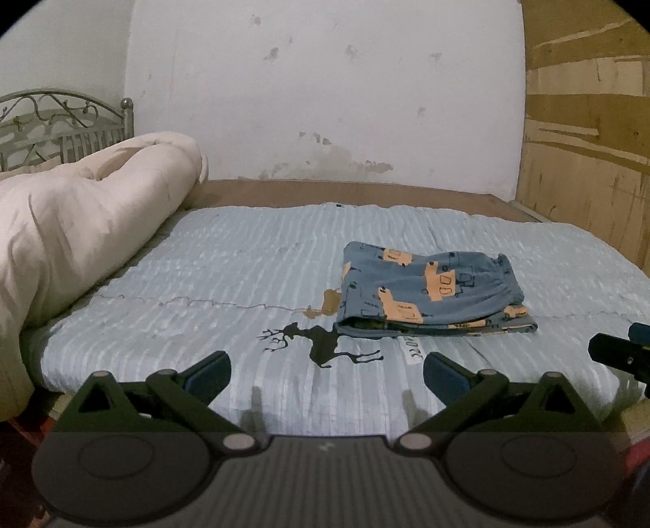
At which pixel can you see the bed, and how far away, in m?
(203, 260), 0.46 m
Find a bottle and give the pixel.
not in view
